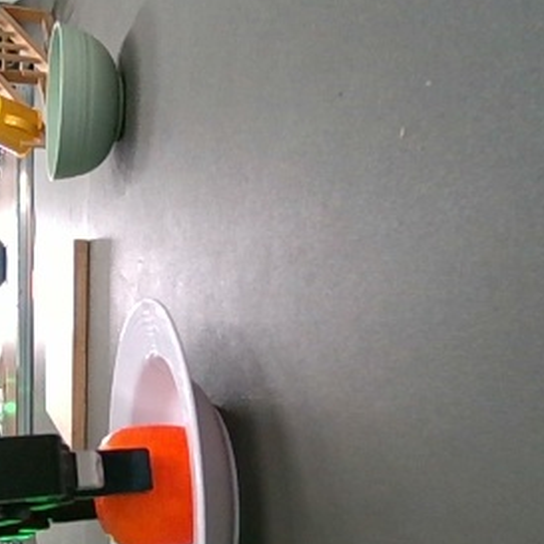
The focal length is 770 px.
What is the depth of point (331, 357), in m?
0.282
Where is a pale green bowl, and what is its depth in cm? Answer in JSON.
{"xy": [82, 90], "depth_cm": 62.6}
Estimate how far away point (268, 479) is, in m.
0.338
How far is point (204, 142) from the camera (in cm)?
43.6
